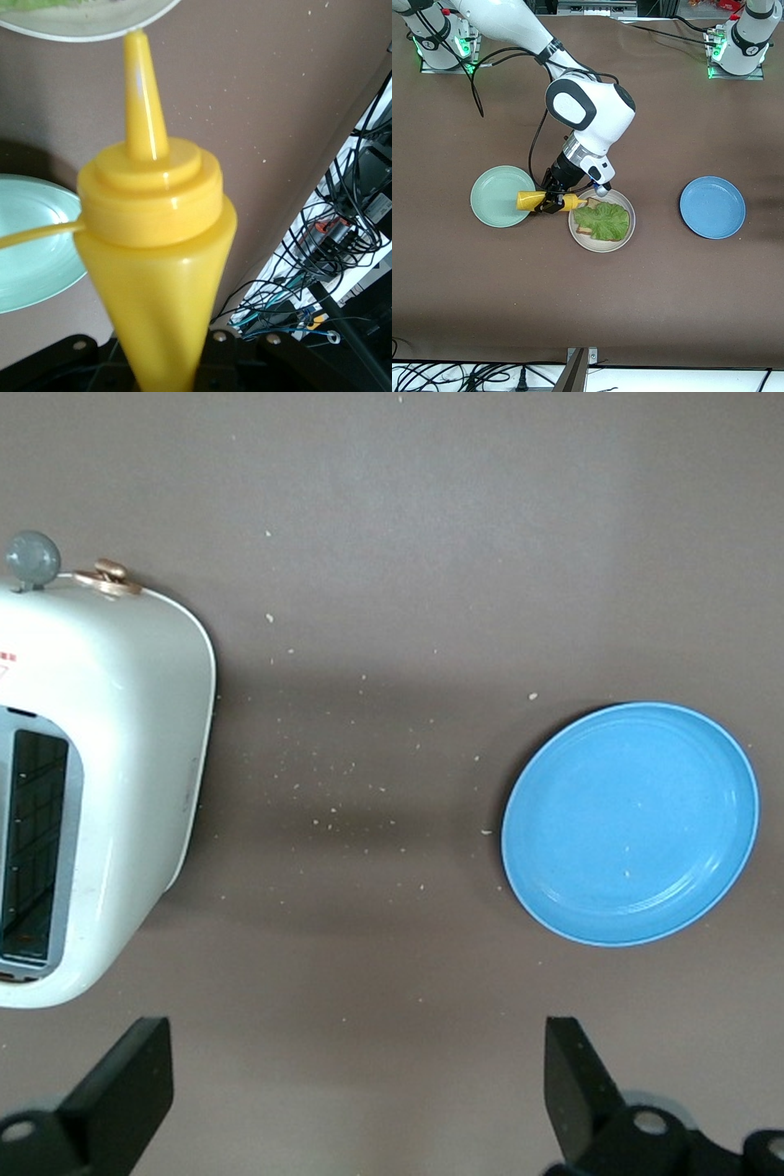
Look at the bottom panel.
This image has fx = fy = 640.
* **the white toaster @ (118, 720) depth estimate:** 29.9 centimeters
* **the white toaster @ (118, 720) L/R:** left
